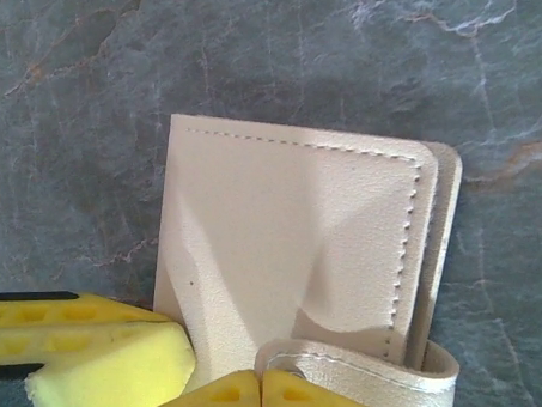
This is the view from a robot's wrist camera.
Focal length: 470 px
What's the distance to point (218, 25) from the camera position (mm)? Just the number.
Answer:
139
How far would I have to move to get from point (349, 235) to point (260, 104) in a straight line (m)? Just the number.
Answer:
0.053
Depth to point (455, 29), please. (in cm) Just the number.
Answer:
10.0
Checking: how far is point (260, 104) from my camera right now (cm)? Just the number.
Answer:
13.0
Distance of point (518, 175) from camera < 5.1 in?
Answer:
Yes.
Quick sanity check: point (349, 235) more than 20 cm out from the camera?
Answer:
No.
